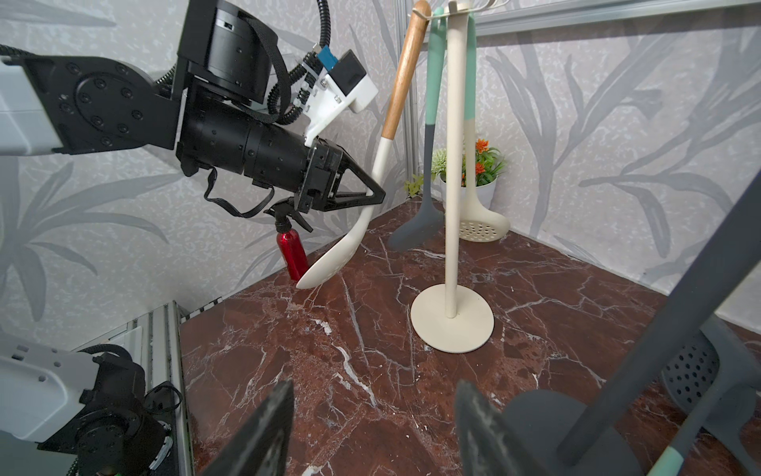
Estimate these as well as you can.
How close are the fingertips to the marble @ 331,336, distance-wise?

40.7 cm.

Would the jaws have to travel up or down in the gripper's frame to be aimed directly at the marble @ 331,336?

Down.

